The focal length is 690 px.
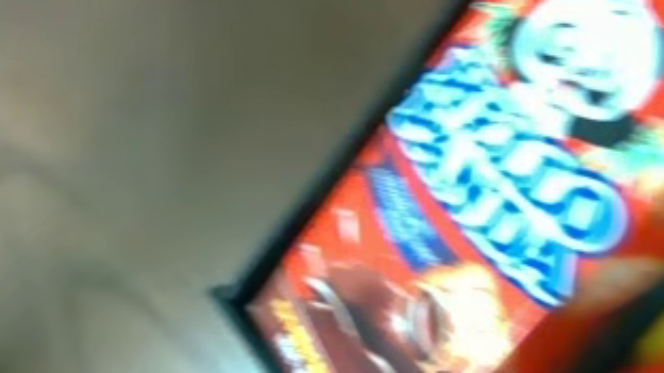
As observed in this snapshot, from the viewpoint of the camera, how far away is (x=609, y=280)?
0.435 ft

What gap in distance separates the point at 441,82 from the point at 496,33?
0.65 inches

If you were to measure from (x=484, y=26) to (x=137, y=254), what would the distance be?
230mm

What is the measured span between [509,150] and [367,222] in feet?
0.126

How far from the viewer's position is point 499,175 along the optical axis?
145 millimetres

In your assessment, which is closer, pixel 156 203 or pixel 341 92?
pixel 341 92

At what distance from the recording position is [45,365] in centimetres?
36.7

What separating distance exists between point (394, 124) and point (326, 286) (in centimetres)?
4.3

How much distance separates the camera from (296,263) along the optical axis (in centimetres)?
17.5

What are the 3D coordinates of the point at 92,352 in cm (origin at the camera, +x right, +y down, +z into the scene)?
(-11.4, 8.0, 34.9)

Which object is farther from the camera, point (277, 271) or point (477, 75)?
point (277, 271)

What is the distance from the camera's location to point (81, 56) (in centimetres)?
35.6

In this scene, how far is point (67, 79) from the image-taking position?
0.361 metres

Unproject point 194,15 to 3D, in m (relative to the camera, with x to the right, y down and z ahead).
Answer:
(-0.060, -0.076, 0.314)

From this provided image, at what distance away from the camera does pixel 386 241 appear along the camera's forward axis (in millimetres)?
160

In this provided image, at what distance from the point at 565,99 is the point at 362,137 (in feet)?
0.162

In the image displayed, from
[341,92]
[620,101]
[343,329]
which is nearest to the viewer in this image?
[620,101]

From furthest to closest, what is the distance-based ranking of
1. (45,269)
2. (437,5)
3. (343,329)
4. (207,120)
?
(45,269)
(207,120)
(437,5)
(343,329)

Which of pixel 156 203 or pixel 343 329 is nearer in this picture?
pixel 343 329

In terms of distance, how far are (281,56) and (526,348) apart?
181 mm

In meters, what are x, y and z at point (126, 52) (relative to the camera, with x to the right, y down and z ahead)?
(-0.096, -0.064, 0.338)

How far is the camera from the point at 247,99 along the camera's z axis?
29.7cm

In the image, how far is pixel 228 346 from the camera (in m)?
0.301
